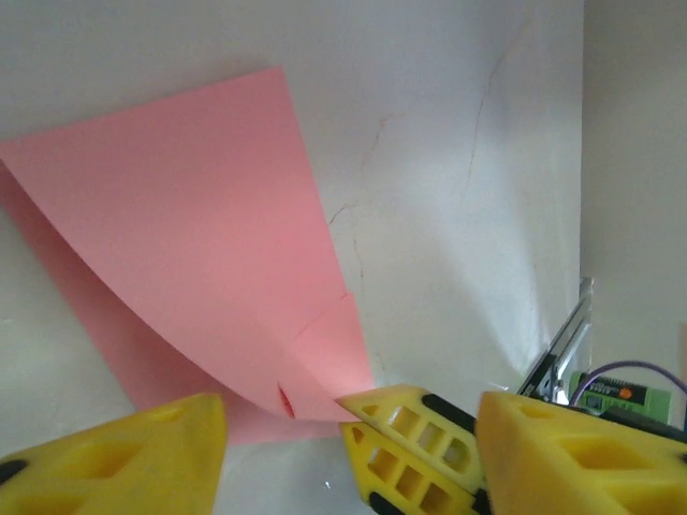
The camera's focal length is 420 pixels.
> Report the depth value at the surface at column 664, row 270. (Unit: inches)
22.6 inches
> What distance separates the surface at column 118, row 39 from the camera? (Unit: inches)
4.6 inches
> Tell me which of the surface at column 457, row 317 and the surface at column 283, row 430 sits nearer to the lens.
the surface at column 283, row 430
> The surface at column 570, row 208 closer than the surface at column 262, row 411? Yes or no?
no
